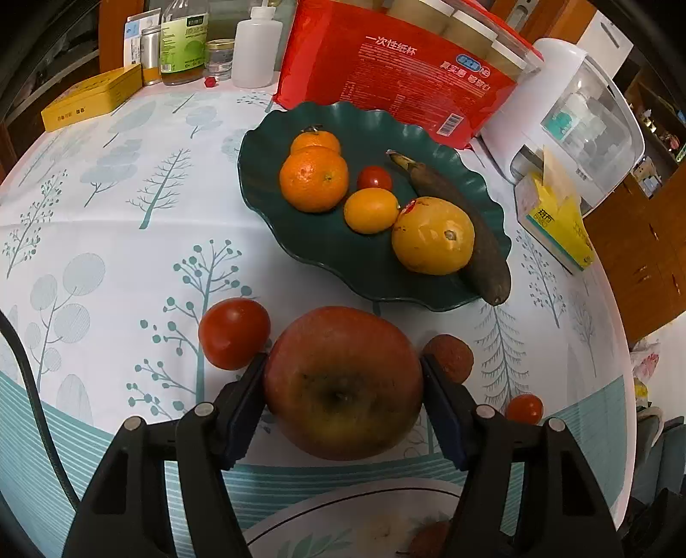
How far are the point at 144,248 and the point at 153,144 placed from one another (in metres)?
0.137

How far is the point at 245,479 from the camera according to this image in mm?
100

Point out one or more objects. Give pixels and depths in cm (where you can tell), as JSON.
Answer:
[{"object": "green scalloped fruit plate", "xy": [274, 171]}, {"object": "yellow tissue box", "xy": [558, 219], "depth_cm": 24.4}, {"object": "round table", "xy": [107, 180]}]

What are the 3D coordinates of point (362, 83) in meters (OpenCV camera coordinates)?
(0.022, -0.221, 0.218)

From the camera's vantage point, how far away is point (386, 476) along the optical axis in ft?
0.390

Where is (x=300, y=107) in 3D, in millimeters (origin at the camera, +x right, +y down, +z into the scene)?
(-41, -182, 214)

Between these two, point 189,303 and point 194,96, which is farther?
point 194,96

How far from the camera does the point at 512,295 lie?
0.699ft

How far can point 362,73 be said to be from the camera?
0.204m

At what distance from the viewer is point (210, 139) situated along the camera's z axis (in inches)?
7.88

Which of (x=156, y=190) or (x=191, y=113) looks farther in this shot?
(x=191, y=113)

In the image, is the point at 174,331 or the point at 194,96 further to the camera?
the point at 194,96

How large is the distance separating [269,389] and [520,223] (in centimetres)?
34.8

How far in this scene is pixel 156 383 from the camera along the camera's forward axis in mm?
108

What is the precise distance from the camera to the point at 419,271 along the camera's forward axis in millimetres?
160

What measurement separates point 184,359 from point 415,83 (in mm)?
328

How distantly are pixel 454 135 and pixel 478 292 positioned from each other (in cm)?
27.1

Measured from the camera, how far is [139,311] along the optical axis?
121mm
